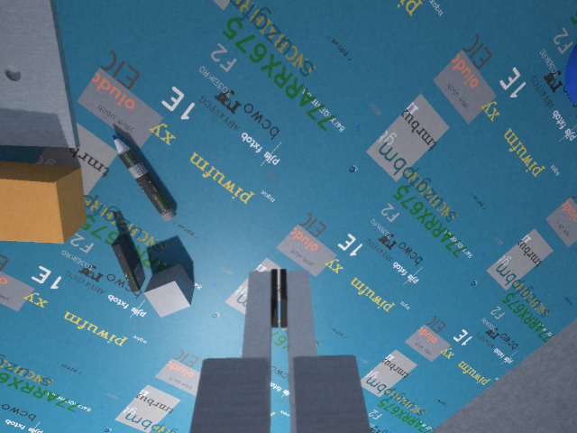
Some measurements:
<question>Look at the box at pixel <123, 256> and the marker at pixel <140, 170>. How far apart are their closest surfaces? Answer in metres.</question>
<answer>Around 0.046m.</answer>
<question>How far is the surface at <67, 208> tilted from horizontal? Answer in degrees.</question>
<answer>Around 90 degrees.</answer>
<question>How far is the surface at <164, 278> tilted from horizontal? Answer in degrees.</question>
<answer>Around 90 degrees.</answer>
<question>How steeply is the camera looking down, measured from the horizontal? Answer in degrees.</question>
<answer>Around 66 degrees.</answer>
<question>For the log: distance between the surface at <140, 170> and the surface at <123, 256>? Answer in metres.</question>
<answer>Around 0.093m.</answer>
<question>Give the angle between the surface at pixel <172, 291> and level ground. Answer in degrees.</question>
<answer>Around 0 degrees.</answer>
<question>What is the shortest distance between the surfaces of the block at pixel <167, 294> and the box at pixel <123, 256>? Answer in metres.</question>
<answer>Around 0.008m.</answer>
